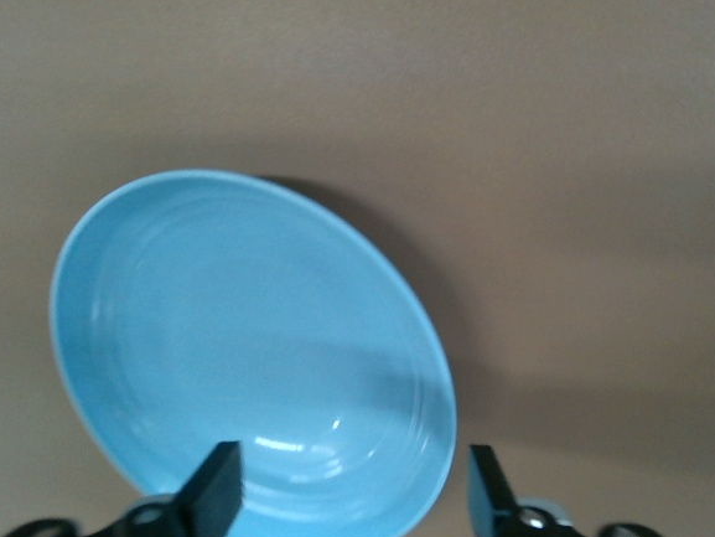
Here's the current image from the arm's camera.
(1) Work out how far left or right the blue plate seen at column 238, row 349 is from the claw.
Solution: Approximately 6.0 cm to the left.
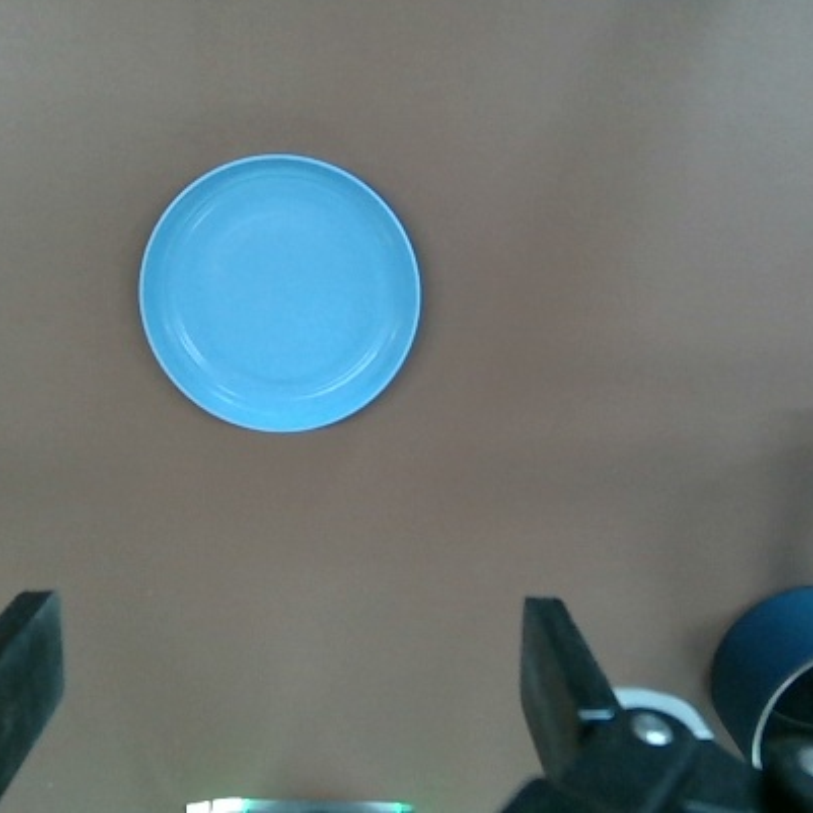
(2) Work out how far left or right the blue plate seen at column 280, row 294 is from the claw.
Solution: Approximately 3.7 cm to the left.
